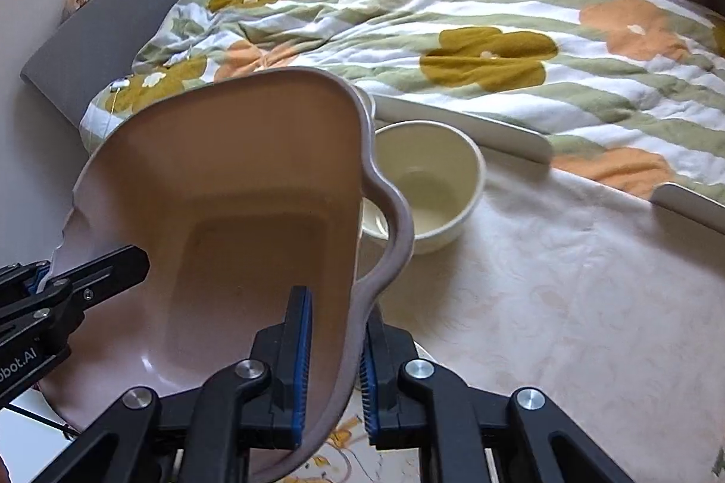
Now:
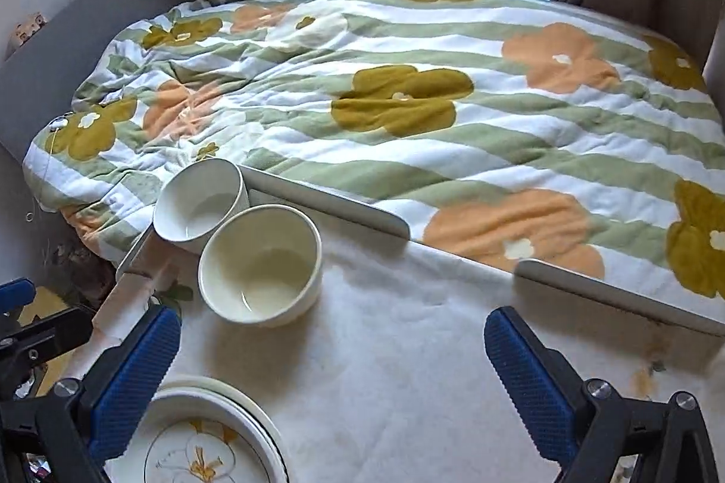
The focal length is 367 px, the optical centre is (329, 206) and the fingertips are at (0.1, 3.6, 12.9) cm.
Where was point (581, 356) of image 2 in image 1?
[711, 286]
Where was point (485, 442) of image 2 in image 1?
[642, 373]
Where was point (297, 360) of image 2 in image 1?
[444, 293]
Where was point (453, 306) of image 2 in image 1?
[601, 232]
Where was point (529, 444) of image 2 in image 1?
[678, 373]
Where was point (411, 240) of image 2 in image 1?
[552, 166]
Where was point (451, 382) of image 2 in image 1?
[607, 310]
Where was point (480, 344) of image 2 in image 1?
[630, 271]
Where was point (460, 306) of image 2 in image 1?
[607, 232]
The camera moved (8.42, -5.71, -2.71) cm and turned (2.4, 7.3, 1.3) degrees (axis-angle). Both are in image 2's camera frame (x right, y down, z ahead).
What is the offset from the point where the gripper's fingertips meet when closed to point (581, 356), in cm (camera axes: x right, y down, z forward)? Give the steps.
In image 1: (711, 286)
Lens distortion: too large to triangulate
Depth ≈ 22.6 cm
Right of the camera ≈ 20.4 cm
Down from the camera ≈ 12.1 cm
Offset = (right, down, depth) - fingertips = (20.4, 12.1, 22.6) - (0.1, 3.6, 12.9) = (20.3, 8.5, 9.7) cm
Between the fingers? no
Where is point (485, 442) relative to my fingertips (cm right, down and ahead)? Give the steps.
In image 1: (642, 373)
Lens distortion: too large to triangulate
Depth ≈ 21.5 cm
Right of the camera ≈ 11.7 cm
Down from the camera ≈ 17.8 cm
Offset = (right, down, depth) - fingertips = (11.7, 17.8, 21.5) - (0.1, 3.6, 12.9) = (11.6, 14.2, 8.6) cm
Between the fingers? no
